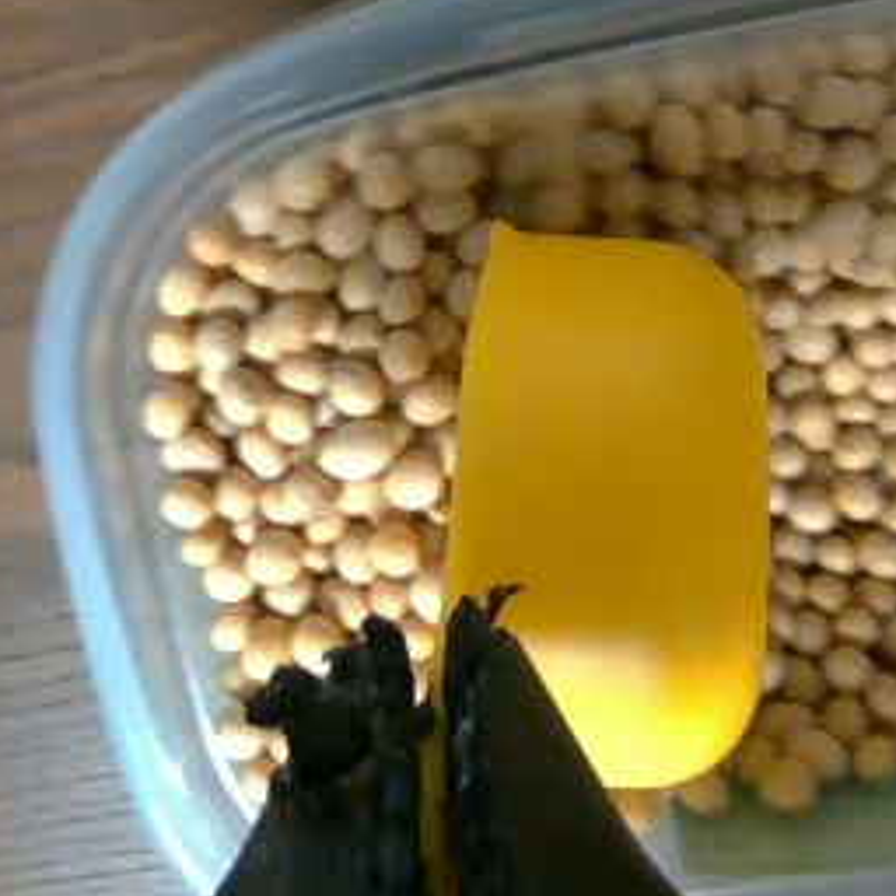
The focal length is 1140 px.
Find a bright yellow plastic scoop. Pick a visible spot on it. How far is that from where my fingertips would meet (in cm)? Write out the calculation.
Where the fingertips would meet: pixel (392, 739), depth ≈ 9.5 cm
Bright yellow plastic scoop: pixel (610, 376), depth ≈ 12.0 cm
Ahead = object depth − fingertip depth = 12.0 − 9.5 = 2.5 cm
Right of the fingertips ≈ 2.3 cm
Down from the fingertips ≈ -2.9 cm
Straight-line distance = √(ahead² + right² + down²) = √(2.5² + 2.3² + (-2.9)²) = 4.5 cm
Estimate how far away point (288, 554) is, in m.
0.141
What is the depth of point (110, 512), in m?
0.132
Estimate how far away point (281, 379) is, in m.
0.140
